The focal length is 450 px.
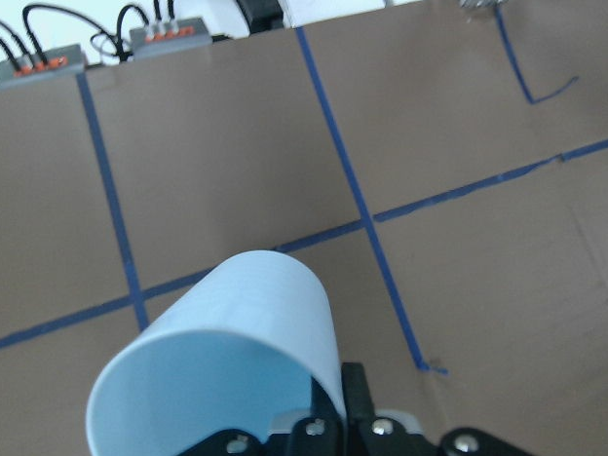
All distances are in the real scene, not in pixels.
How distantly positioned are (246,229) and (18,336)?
0.22m

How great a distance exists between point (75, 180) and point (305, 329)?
1.256 ft

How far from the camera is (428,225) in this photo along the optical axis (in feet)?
1.58

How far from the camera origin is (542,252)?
1.620 feet

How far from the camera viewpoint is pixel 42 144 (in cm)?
44.3

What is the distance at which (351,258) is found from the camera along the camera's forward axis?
46.1cm

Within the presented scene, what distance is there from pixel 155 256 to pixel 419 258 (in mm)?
265

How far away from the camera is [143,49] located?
1.698ft

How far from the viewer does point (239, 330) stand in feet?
0.39

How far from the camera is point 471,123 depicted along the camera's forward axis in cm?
52.0

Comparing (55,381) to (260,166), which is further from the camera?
(260,166)

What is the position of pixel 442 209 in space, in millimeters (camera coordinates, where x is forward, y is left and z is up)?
(489, -151, 21)

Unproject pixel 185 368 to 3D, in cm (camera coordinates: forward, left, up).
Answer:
(16.8, 4.4, -5.2)

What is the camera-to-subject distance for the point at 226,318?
124mm

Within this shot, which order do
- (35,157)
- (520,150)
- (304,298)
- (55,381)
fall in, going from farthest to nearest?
(520,150) → (35,157) → (55,381) → (304,298)

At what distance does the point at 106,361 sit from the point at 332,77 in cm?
37.0

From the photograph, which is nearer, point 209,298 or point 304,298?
point 209,298

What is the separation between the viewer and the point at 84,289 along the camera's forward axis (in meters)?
0.42

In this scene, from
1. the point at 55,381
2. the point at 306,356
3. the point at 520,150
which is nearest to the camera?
the point at 306,356

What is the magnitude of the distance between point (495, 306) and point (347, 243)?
0.17 m

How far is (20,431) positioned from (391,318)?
1.129 ft

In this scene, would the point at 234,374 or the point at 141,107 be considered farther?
the point at 141,107

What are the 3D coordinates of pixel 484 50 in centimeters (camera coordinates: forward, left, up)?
(54.6, -21.9, 21.6)
